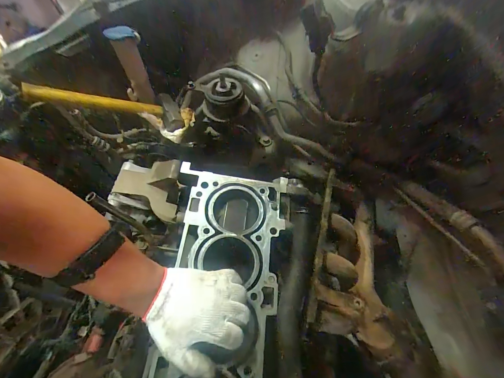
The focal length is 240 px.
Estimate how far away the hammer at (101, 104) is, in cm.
48.4
